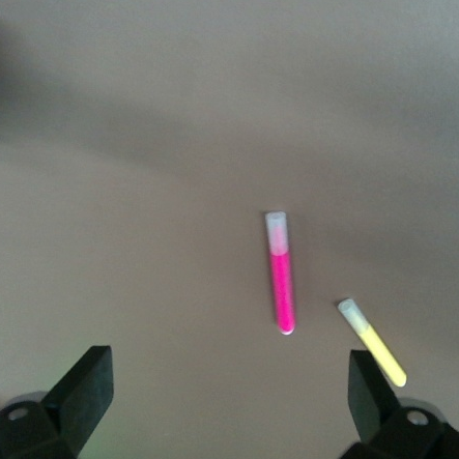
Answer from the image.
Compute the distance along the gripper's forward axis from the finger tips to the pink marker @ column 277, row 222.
172 millimeters
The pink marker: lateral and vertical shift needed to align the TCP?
right: 28 millimeters, then up: 47 millimeters
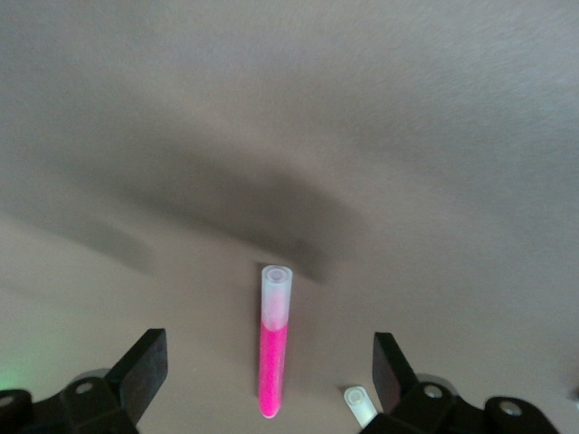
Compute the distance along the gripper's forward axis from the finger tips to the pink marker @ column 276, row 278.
20 millimeters
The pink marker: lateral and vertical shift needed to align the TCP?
right: 2 millimeters, then up: 31 millimeters
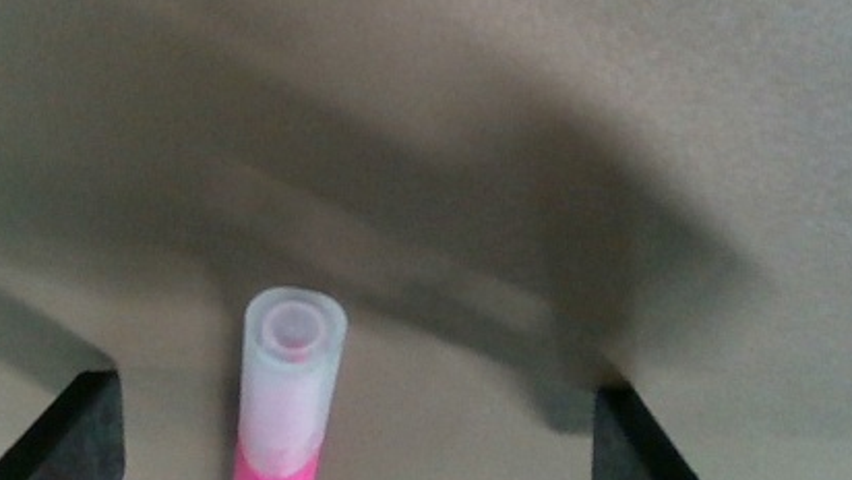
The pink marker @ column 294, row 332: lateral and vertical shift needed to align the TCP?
left: 7 millimeters, then up: 34 millimeters
